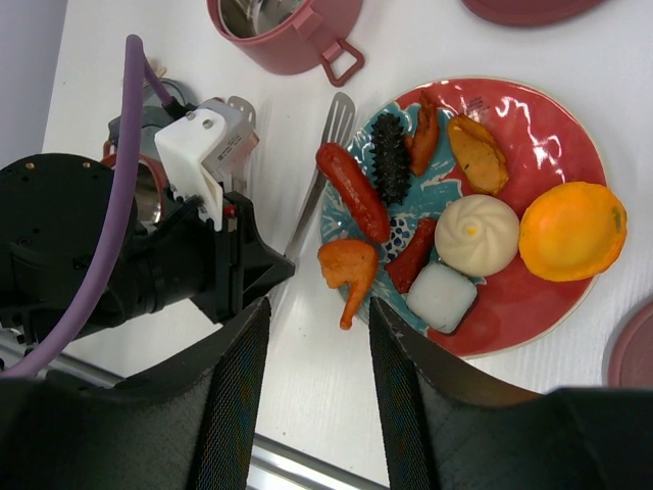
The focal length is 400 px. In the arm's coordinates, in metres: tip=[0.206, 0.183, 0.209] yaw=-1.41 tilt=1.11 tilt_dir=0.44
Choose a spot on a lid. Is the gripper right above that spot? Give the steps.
Lid: pixel (631, 359)
Where the gripper would land: (425, 309)
Error right in the image: about 0.122 m
Error up in the image: about -0.032 m
Image right, in the arm's axes = (cos(yaw), sin(yaw)) = (cos(-1.41), sin(-1.41)) = (0.160, -0.987)
Image up, in the arm's axes = (-sin(yaw), cos(yaw)) = (0.987, 0.160)
Move = error right * image right + error up * image up = 0.122 * (0.160, -0.987) + (-0.032) * (0.987, 0.160) = (-0.012, -0.126) m
Goal = tip + move = (0.206, 0.183) + (-0.012, -0.126) = (0.194, 0.057) m
Distance to move = sqrt((-0.012)^2 + (-0.126)^2) = 0.127 m
Lined up (within 0.02 m)? 0.127 >= 0.02, so no
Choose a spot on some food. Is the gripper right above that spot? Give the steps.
Food: pixel (572, 237)
Where the gripper would land: (425, 309)
Error right in the image: about 0.094 m
Error up in the image: about 0.043 m
Image right, in the arm's axes = (cos(yaw), sin(yaw)) = (cos(-1.41), sin(-1.41)) = (0.160, -0.987)
Image up, in the arm's axes = (-sin(yaw), cos(yaw)) = (0.987, 0.160)
Move = error right * image right + error up * image up = 0.094 * (0.160, -0.987) + 0.043 * (0.987, 0.160) = (0.057, -0.086) m
Goal = tip + move = (0.206, 0.183) + (0.057, -0.086) = (0.263, 0.097) m
Distance to move = sqrt(0.057^2 + (-0.086)^2) = 0.103 m
Lined up (within 0.02 m)? 0.103 >= 0.02, so no
